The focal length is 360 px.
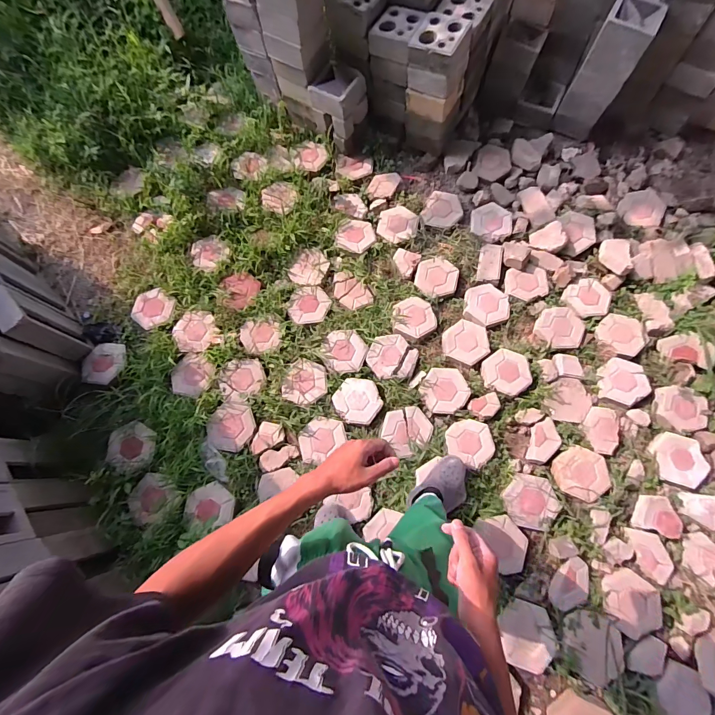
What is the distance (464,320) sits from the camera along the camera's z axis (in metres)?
1.64

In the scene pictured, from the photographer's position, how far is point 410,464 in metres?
1.48

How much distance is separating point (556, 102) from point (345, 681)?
7.745 ft

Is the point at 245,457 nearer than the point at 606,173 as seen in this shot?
Yes

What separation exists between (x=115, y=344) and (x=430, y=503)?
1.45 metres

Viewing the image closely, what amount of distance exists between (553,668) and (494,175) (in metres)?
2.06

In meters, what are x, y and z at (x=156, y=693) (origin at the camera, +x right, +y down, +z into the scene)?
(-0.115, 0.192, 0.206)

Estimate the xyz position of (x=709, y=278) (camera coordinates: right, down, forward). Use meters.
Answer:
(1.587, -0.359, 1.592)

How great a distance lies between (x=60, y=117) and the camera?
67.30 inches

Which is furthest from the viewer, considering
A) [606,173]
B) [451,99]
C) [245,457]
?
[606,173]

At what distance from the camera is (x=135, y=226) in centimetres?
180.4

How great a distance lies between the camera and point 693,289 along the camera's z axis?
1.60m

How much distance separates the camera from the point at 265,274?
171.0 centimetres

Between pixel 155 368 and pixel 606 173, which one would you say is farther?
pixel 606 173

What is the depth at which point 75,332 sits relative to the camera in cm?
161.9

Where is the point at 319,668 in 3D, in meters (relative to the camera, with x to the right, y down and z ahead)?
(-0.026, 0.216, 0.248)

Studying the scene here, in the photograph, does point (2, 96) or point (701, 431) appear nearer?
point (701, 431)

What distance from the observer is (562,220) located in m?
1.70

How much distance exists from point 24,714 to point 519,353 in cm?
166.4

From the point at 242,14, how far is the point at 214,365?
60.36 inches

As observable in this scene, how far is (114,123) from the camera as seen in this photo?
1.77 meters

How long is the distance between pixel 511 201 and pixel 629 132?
0.68 meters

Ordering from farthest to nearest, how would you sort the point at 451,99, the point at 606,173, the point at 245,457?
the point at 606,173 → the point at 451,99 → the point at 245,457
